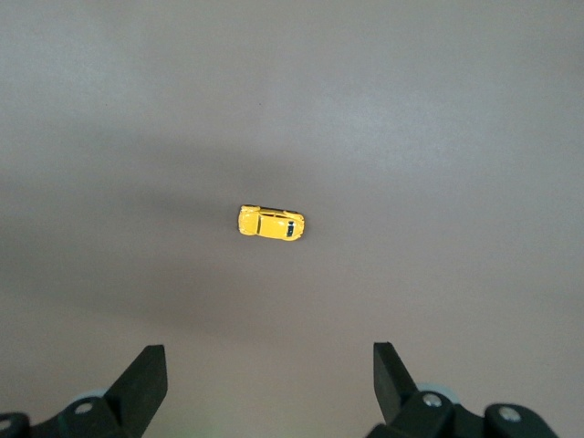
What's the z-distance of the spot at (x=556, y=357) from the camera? 23.5 inches.
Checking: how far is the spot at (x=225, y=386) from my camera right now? 26.0 inches.
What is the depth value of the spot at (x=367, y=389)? 25.1 inches.
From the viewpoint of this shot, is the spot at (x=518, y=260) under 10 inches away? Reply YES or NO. NO.
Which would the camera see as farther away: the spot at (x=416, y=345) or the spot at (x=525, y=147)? The spot at (x=416, y=345).
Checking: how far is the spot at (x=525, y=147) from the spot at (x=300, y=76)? 13.9 inches.
